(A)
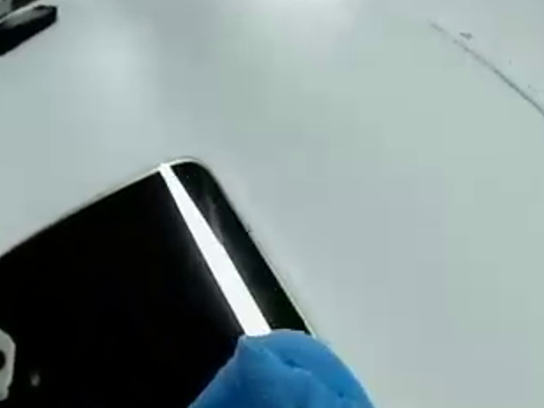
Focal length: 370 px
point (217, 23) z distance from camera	12.4 inches
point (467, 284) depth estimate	6.3 inches
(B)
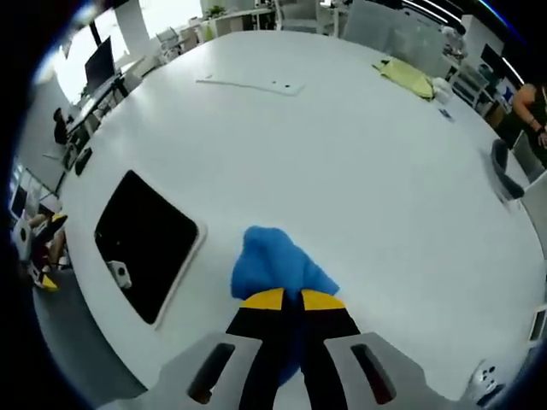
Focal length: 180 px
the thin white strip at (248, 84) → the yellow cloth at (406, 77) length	18.9 inches
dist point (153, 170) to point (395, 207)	14.7 inches
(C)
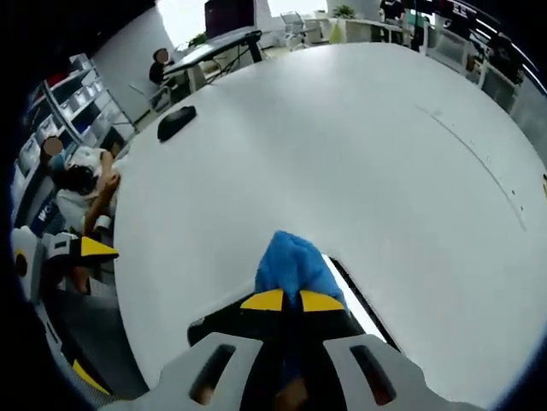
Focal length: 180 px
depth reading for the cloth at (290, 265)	4.4 inches
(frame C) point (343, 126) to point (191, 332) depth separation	3.4 inches
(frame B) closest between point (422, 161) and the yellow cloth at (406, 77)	point (422, 161)
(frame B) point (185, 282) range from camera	6.9 inches
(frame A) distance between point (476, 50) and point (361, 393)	13.6 inches
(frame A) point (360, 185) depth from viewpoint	7.6 inches
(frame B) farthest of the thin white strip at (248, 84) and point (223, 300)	the thin white strip at (248, 84)
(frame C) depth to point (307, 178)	7.2 inches
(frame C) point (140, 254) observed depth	7.1 inches
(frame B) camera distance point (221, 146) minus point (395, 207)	1.7 inches
